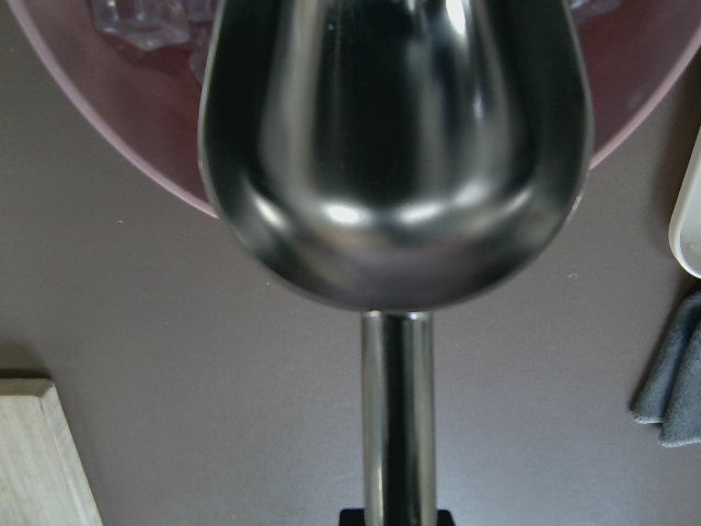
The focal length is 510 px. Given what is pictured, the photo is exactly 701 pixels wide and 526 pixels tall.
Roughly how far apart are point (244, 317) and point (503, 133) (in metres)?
0.210

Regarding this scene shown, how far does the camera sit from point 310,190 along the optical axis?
108 mm

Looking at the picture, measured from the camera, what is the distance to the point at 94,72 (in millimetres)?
159

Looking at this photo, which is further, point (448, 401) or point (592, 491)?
point (592, 491)

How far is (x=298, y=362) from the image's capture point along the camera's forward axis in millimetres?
302

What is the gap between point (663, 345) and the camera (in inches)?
11.98

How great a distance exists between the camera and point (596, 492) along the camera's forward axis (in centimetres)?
36.5

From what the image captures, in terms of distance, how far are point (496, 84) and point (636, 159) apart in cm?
18.8

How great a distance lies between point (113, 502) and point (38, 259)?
7.40 inches

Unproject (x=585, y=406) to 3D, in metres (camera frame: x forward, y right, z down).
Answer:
(0.327, 0.151, 0.093)

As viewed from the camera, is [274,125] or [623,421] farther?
[623,421]

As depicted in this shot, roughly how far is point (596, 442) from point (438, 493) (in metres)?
0.113

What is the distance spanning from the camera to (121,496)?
0.347 m

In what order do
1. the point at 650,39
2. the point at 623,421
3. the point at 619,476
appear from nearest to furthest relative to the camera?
the point at 650,39 → the point at 623,421 → the point at 619,476

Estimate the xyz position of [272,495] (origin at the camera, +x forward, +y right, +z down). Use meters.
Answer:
(0.353, -0.055, 0.163)

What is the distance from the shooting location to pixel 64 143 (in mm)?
238

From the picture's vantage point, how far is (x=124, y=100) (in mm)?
166

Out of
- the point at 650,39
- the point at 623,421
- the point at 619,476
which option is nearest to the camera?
the point at 650,39

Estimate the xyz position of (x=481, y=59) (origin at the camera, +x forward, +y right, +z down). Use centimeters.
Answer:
(10.2, 2.6, -4.1)

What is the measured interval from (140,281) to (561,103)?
232mm

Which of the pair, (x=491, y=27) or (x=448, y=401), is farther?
(x=448, y=401)

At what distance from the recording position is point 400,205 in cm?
10.7

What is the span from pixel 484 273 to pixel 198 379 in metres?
0.234
